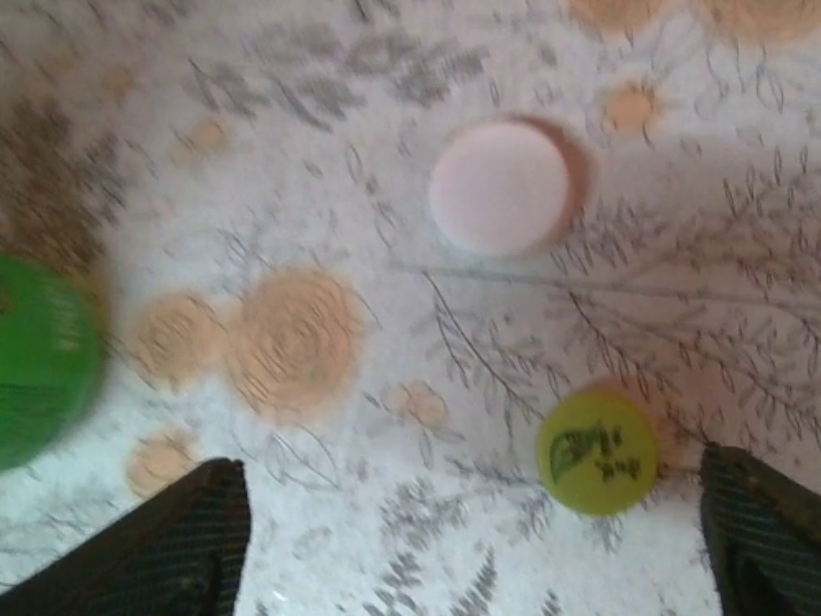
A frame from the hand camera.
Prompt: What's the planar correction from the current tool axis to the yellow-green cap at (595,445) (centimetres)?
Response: 3.1 centimetres to the right and 3.6 centimetres down.

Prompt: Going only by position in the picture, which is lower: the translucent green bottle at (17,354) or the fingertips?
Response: The fingertips.

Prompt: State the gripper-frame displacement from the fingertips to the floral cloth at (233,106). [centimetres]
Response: 7.9 centimetres to the left, 2.4 centimetres up and 14.5 centimetres forward.

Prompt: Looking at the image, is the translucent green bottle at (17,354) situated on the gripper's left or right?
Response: Left.

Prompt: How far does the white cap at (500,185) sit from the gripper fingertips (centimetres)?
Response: ~9.7 centimetres.

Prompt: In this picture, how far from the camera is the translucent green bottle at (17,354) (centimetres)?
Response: ~17.1 centimetres.

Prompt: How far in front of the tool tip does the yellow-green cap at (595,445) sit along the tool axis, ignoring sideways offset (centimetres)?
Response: ~4.8 centimetres.

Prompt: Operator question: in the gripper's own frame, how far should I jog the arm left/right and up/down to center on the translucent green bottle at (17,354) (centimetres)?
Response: 12.2 centimetres to the left and 2.6 centimetres down.

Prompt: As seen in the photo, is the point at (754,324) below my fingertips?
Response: No.

